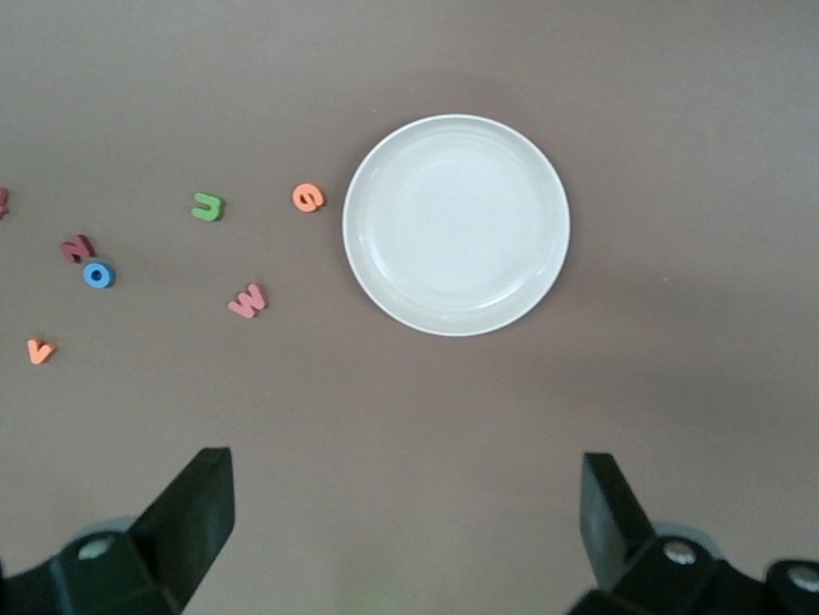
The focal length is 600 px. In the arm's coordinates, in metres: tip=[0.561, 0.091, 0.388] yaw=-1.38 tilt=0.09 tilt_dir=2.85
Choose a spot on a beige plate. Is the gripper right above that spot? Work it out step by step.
Beige plate: at (456, 224)
Going straight down, the gripper lands at: (453, 230)
Error right in the picture ≈ 0.003 m
Error up in the picture ≈ 0.006 m
Picture right, in the arm's axes = (cos(yaw), sin(yaw)) = (cos(-1.38), sin(-1.38)) = (0.190, -0.982)
Picture up, in the arm's axes = (-sin(yaw), cos(yaw)) = (0.982, 0.190)
Move = error right * picture right + error up * picture up = 0.003 * (0.190, -0.982) + 0.006 * (0.982, 0.190) = (0.006, -0.002) m
Goal = tip + move = (0.561, 0.091) + (0.006, -0.002) = (0.567, 0.089) m
Distance to move = sqrt(0.006^2 + (-0.002)^2) = 0.006 m
Lined up (within 0.02 m)? 0.006 < 0.02, so yes
